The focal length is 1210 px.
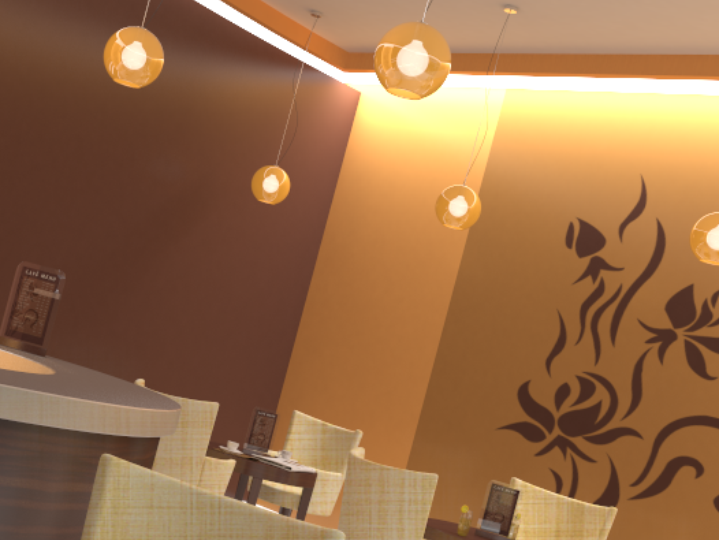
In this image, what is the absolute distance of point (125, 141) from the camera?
8.76 metres

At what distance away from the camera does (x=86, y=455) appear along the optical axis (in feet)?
12.7

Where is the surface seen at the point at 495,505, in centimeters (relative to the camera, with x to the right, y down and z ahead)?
(79, 137, 710)

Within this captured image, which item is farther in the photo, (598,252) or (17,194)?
(598,252)

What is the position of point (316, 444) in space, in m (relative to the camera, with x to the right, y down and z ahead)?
(-0.33, 1.35, 9.28)

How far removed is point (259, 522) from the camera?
318 centimetres

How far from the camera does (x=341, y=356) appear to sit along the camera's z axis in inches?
400

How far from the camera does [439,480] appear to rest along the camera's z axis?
923 cm

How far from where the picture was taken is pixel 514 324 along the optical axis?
915 centimetres

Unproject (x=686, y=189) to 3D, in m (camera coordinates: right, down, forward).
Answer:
(2.22, -0.54, 8.53)

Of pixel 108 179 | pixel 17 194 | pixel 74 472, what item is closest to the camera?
pixel 74 472

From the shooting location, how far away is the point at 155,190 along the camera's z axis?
9085mm

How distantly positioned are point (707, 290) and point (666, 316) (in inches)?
12.7

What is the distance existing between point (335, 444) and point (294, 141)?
2627mm

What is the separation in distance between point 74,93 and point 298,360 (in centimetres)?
329

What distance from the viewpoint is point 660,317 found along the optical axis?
8.42 meters

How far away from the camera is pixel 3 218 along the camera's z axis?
7868 millimetres

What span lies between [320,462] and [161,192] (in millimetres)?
2390

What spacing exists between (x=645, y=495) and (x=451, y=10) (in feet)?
11.6

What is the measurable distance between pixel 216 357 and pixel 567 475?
9.88 feet

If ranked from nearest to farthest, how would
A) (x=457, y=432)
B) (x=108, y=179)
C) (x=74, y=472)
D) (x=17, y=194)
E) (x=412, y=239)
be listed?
(x=74, y=472)
(x=17, y=194)
(x=108, y=179)
(x=457, y=432)
(x=412, y=239)

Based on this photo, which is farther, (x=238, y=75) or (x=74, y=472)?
(x=238, y=75)
